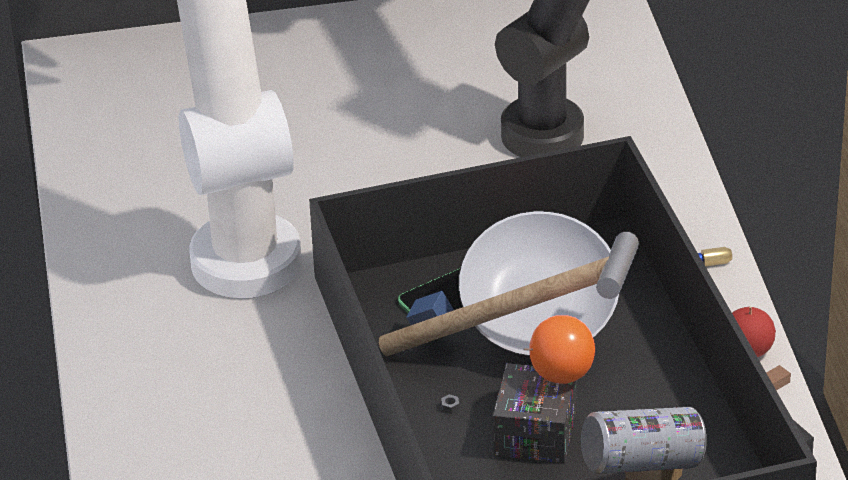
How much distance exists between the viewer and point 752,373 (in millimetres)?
3158

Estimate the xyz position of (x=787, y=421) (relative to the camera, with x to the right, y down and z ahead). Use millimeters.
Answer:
(388, 194, 3074)

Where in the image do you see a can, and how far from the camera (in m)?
[643, 440], 3.065 m

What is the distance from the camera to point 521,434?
3188 millimetres

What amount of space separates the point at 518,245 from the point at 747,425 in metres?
0.36

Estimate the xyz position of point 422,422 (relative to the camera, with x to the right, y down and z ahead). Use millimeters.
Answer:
(-2, 207, 3263)

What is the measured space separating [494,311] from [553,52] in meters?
0.42

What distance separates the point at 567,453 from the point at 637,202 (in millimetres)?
396

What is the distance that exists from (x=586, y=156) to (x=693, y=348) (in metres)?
0.28

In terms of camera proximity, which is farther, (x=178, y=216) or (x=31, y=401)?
(x=31, y=401)

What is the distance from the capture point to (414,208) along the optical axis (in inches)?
135.53

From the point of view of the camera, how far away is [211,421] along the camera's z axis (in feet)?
10.76

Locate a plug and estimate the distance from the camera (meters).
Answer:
[716, 256], 3.456 meters

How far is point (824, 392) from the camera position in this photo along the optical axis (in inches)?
179.77

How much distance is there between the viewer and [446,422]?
3262 millimetres

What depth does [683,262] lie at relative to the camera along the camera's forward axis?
333.4 cm

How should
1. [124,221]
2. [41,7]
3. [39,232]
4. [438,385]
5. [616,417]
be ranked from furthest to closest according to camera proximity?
[39,232] > [41,7] > [124,221] > [438,385] > [616,417]

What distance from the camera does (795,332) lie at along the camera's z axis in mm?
4690

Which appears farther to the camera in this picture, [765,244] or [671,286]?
[765,244]
